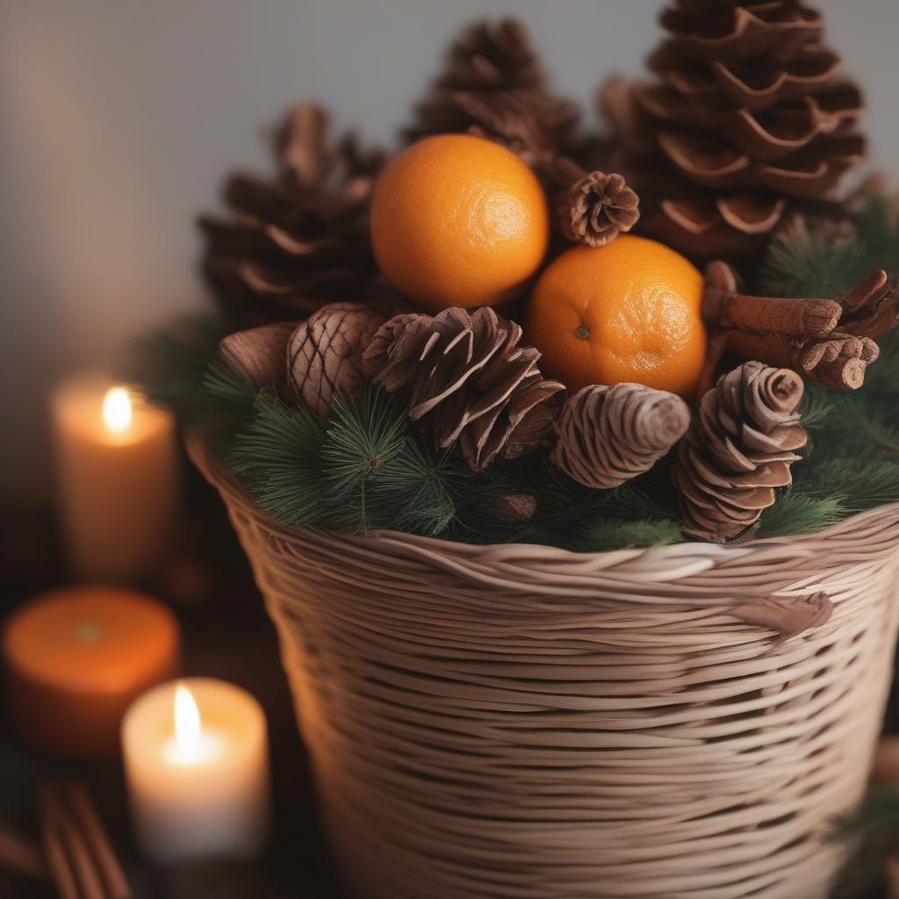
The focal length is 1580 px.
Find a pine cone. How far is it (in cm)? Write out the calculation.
Position in the image: (297, 226)
Edges: (245, 322), (347, 135)
Apparent size = √((347 − 245)² + (322 − 135)²) = 213 px
True size ≈ 9.9 cm
Depth = focal length × true size / apparent size = 1580 × 9.9 / 213 = 73.4 cm
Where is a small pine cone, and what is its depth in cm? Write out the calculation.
Position in the image: (465, 381)
Edges: (379, 329), (550, 429)
Apparent size = √((550 − 379)² + (429 − 329)²) = 198 px
True size ≈ 7.2 cm
Depth = focal length × true size / apparent size = 1580 × 7.2 / 198 = 57.5 cm
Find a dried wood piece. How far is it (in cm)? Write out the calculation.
Position in the image: (804, 327)
Edges: (704, 313), (895, 327)
Apparent size = √((895 − 704)² + (327 − 313)²) = 192 px
True size ≈ 7.1 cm
Depth = focal length × true size / apparent size = 1580 × 7.1 / 192 = 58.4 cm
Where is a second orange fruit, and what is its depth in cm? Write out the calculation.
Position in the image: (620, 316)
Edges: (528, 305), (704, 327)
Apparent size = √((704 − 528)² + (327 − 305)²) = 177 px
True size ≈ 6.8 cm
Depth = focal length × true size / apparent size = 1580 × 6.8 / 177 = 60.7 cm
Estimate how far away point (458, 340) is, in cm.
56.6
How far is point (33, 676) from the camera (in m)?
0.777
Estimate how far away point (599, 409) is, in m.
0.553
